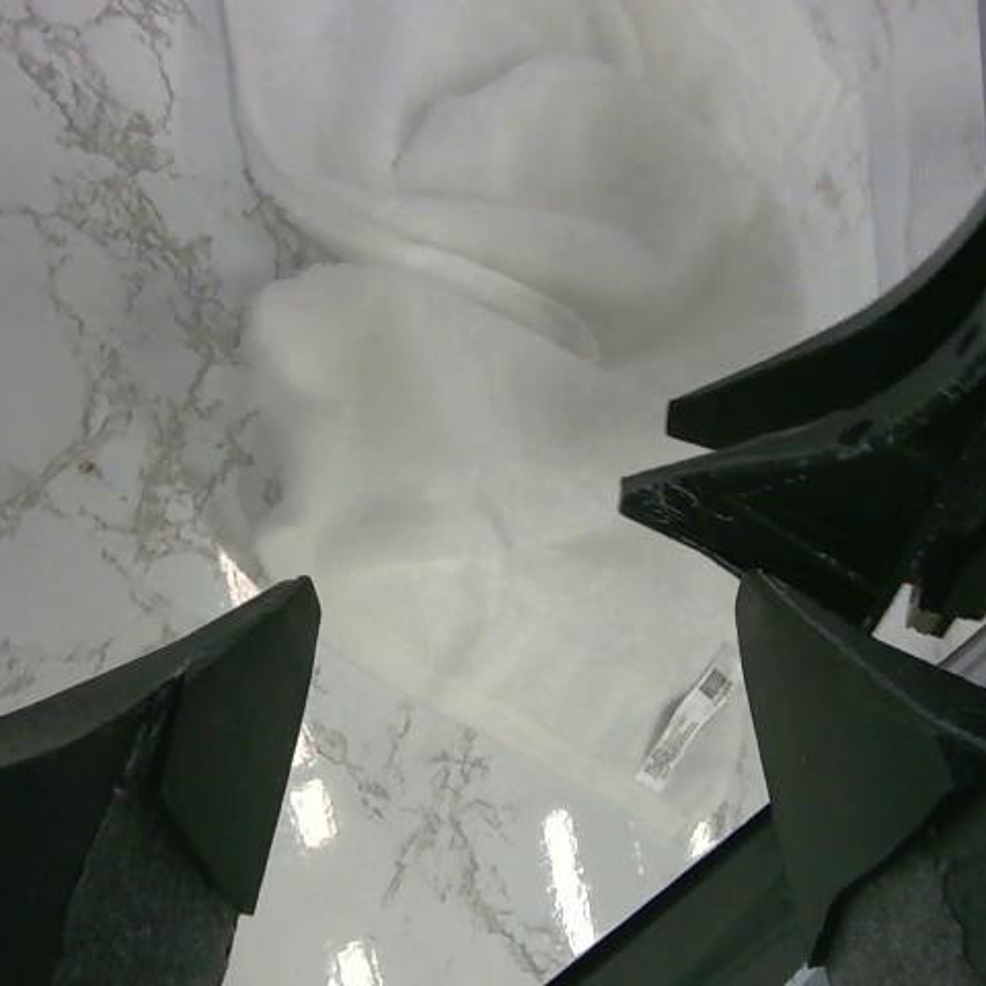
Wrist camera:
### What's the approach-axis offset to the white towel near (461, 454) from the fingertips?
158 mm

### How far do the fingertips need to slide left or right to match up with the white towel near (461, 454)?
left by 29 mm

